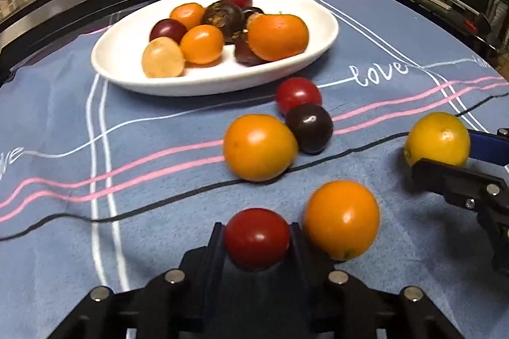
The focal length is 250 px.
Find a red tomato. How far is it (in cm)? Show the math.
Pixel: (256, 235)
Opposite edges: (223, 239), (289, 239)
Apparent size = 289 − 223 = 66 px
Physical size ≈ 2.8 cm
Distance from the camera = focal length × physical size / apparent size = 250 × 2.8 / 66 = 10.6 cm
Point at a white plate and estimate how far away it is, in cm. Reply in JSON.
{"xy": [116, 53], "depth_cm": 22.1}
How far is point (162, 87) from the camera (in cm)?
15.6
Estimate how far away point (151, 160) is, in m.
0.15
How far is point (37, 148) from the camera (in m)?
0.16
